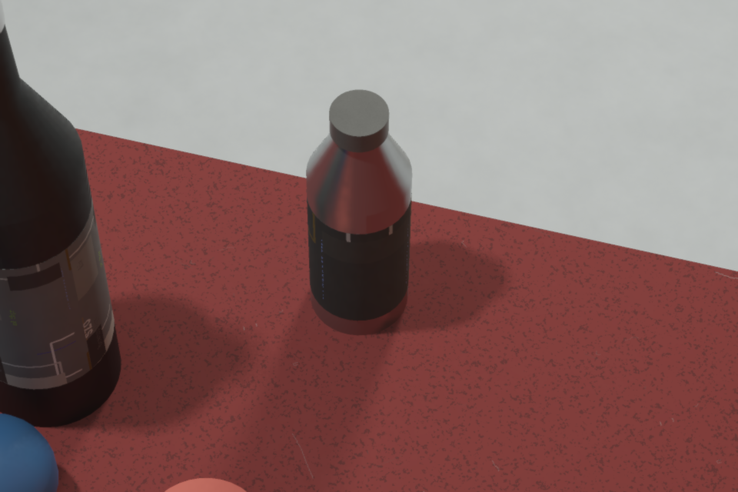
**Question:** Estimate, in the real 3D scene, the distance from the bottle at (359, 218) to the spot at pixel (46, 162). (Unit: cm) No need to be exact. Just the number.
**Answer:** 18

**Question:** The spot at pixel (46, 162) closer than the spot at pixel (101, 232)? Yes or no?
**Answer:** yes

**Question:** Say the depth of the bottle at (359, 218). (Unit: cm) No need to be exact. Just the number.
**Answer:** 103

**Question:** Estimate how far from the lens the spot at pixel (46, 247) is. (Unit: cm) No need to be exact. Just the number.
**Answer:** 96

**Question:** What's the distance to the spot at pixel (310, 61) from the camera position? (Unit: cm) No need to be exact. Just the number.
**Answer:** 214

